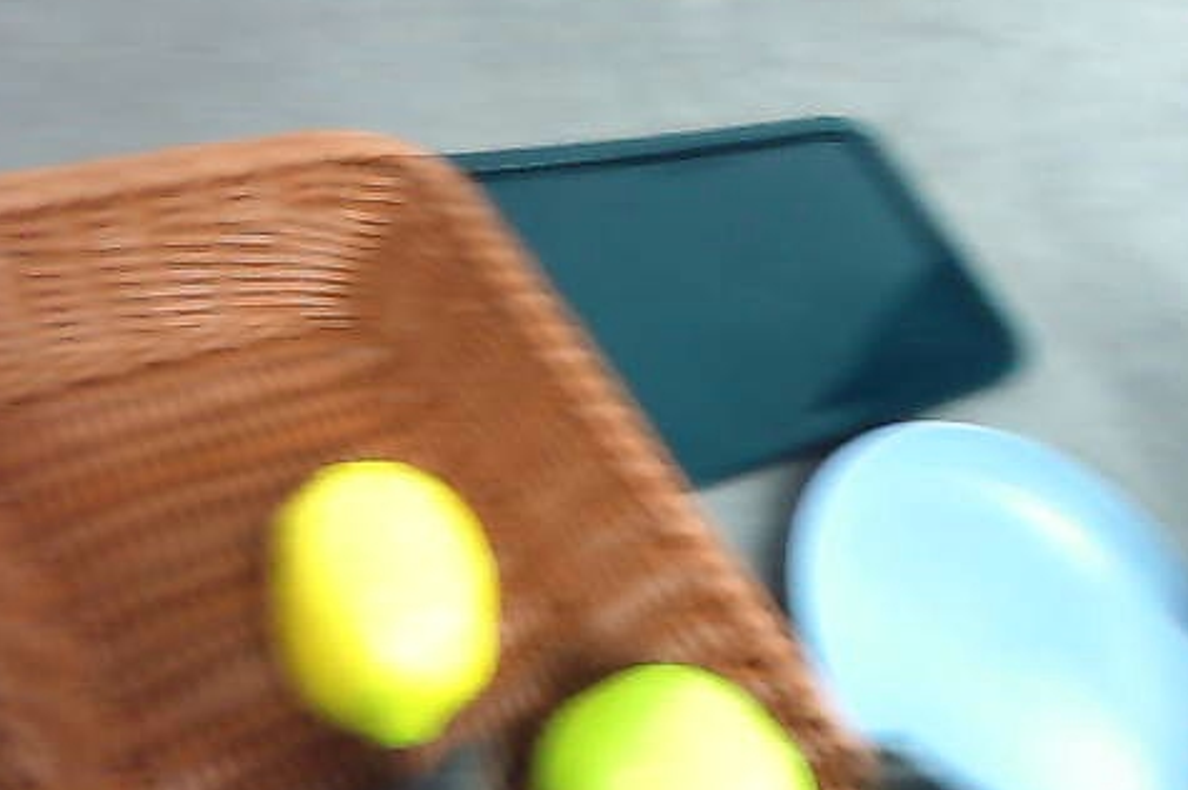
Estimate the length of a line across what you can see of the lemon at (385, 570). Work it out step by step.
True size ≈ 7.6 cm
Opposite edges: (385, 463), (385, 743)
Size in the image = 743 - 463 = 280 px
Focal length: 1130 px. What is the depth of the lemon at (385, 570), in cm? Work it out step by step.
Depth = focal length * true size / size in the image = 1130 * 7.6 / 280 = 30.7 cm
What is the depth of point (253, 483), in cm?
34.8
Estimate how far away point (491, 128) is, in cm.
47.6
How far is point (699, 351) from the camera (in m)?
0.456
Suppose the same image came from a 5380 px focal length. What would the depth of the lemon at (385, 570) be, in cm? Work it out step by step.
Depth = focal length * true size / size in the image = 5380 * 7.6 / 280 = 146.0 cm
